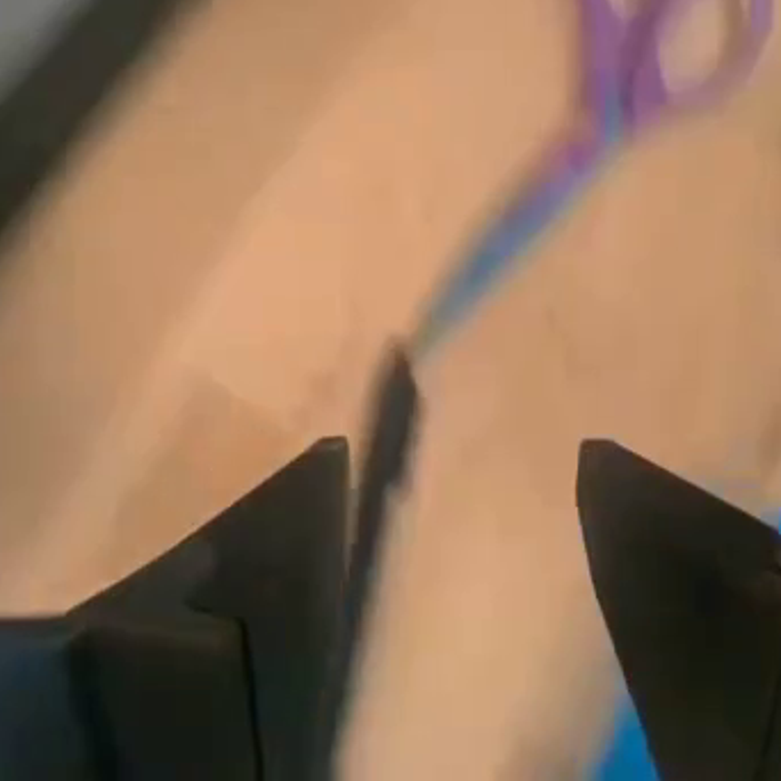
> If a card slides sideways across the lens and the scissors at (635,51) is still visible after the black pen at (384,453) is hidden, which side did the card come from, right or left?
left
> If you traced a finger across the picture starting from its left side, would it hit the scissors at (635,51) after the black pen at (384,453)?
yes
